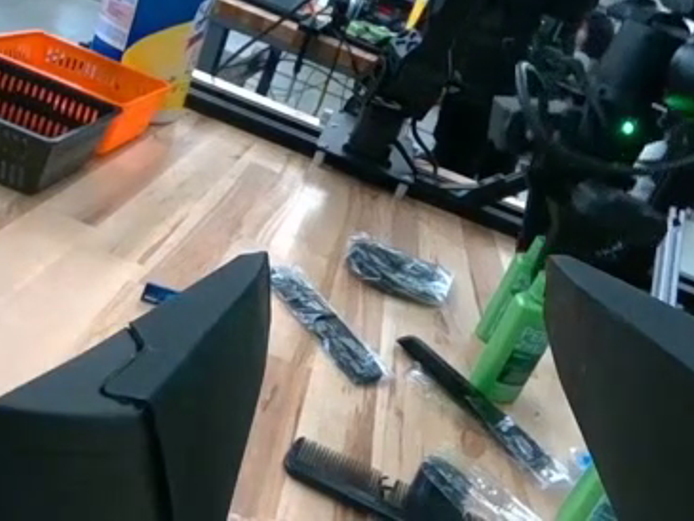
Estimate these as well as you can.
how much sideways and how much vertical for the gripper to target the green bottle at (514,348) right 0.100 meters / down 0.192 meters
How far ahead, along the approach direction, is the green bottle at (514,348) from the gripper fingers? roughly 0.260 meters
